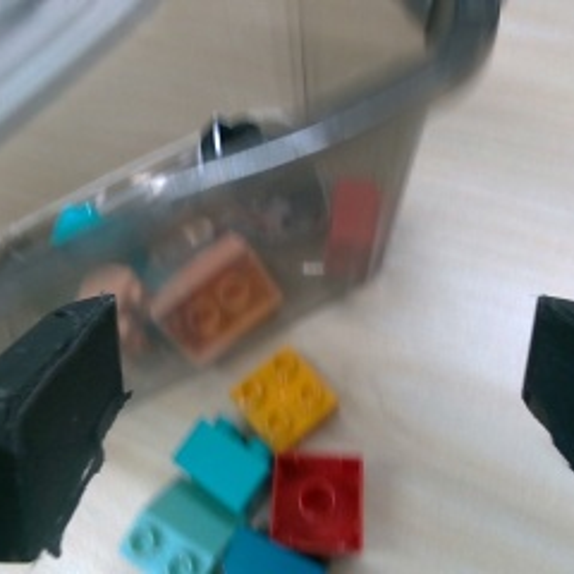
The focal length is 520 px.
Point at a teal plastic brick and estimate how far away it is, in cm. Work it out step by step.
Position in the image: (223, 460)
Edges: (190, 436), (260, 486)
Span in pixels = √((260 − 190)² + (486 − 436)²) = 86 px
Physical span ≈ 3.1 cm
Depth = focal length × physical span ÷ span in pixels = 520 × 3.1 ÷ 86 = 18.7 cm
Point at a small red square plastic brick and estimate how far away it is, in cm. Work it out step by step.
Position in the image: (316, 479)
Edges: (273, 504), (362, 504)
Span in pixels = 362 − 273 = 89 px
Physical span ≈ 3.1 cm
Depth = focal length × physical span ÷ span in pixels = 520 × 3.1 ÷ 89 = 18.1 cm
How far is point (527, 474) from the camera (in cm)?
19.7
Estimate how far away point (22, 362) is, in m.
0.071
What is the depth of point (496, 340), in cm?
22.1
